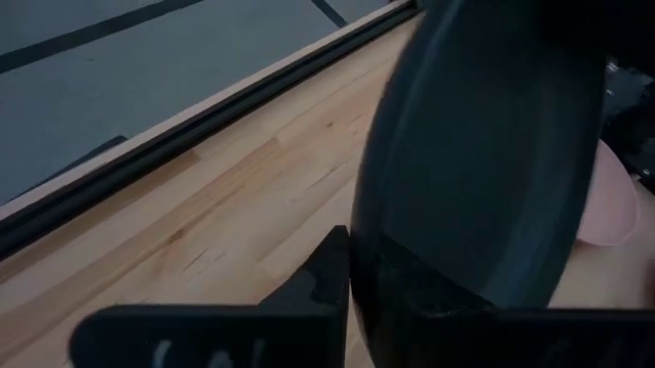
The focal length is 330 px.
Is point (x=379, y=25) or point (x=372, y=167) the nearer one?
Point (x=372, y=167).

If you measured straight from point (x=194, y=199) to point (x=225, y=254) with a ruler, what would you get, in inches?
Approx. 2.4 inches.

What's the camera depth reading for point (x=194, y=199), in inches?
Approx. 12.4 inches.

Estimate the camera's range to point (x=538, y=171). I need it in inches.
Approx. 6.7 inches.

